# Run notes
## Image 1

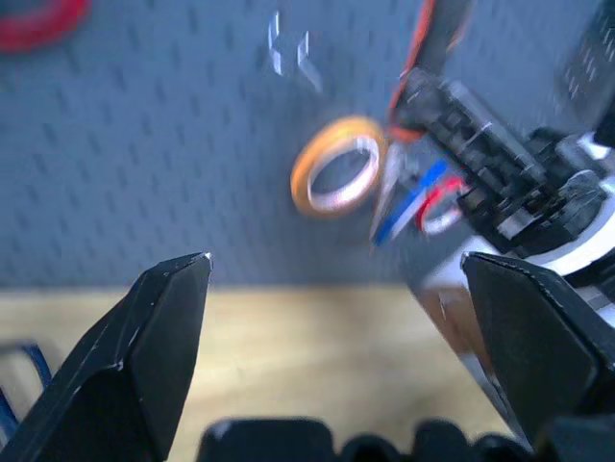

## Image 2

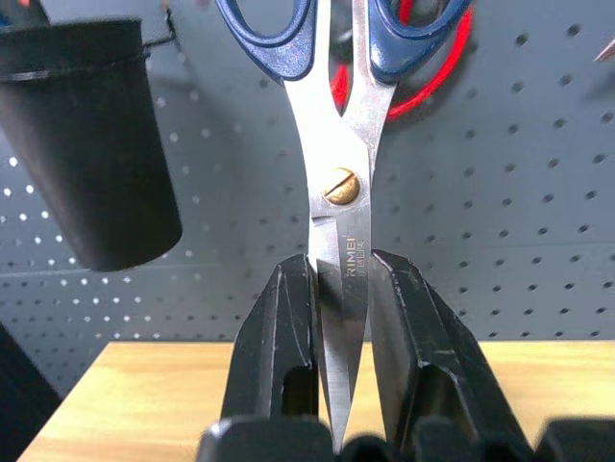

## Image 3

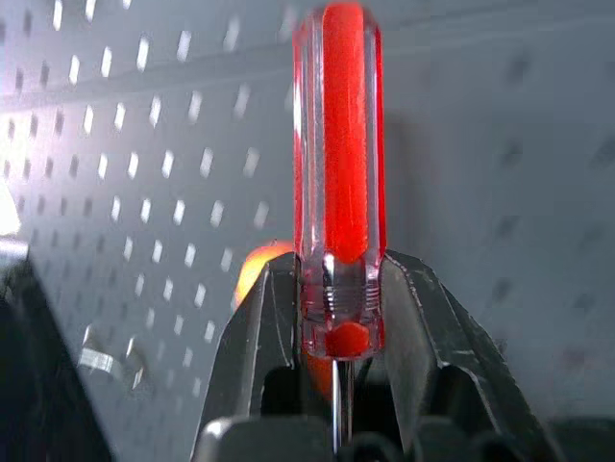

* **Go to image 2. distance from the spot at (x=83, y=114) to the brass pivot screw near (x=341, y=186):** 5.9 inches.
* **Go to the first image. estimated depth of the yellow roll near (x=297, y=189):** 14.3 inches.
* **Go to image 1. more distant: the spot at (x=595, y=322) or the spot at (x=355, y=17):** The spot at (x=355, y=17).
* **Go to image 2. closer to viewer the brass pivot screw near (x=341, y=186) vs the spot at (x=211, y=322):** The brass pivot screw near (x=341, y=186).
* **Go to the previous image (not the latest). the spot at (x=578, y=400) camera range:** 9.6 inches.
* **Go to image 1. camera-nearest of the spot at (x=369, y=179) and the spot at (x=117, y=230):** The spot at (x=117, y=230).
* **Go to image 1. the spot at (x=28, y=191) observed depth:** 9.9 inches.
